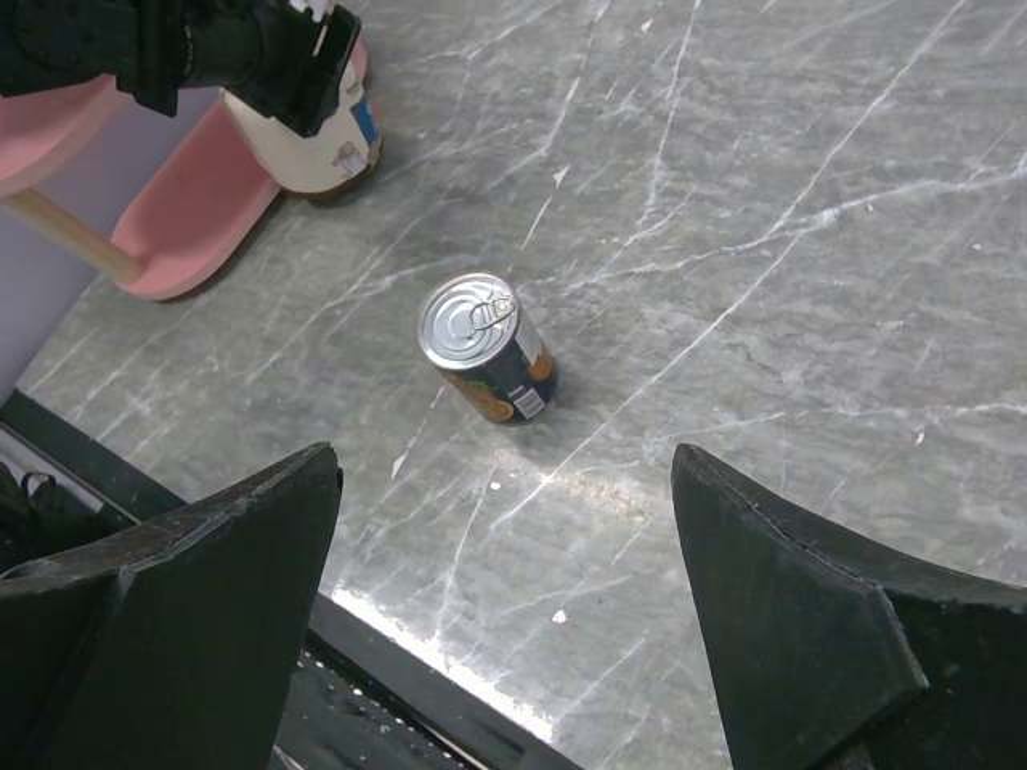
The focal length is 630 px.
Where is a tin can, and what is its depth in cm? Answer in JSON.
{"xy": [478, 337], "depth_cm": 41.0}
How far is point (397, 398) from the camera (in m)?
0.539
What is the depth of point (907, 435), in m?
0.408
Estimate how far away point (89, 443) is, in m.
0.636
